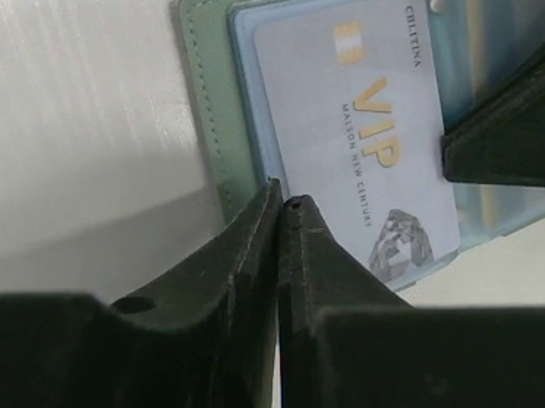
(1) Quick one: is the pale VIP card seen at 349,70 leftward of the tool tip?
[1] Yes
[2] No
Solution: 2
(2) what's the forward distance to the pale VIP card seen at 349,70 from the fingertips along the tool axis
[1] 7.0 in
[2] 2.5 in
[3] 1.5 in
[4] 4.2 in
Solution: 3
